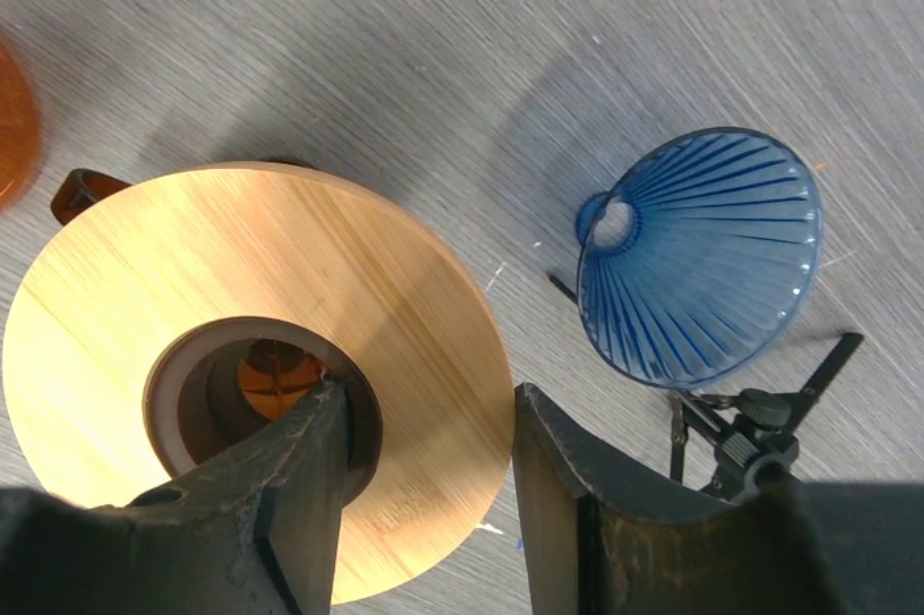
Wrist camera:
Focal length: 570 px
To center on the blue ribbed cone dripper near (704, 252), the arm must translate right.
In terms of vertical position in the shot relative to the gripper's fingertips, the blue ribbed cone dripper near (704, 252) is further up.
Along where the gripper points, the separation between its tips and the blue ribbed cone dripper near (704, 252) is 97 mm.
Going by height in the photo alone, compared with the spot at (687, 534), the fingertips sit higher.
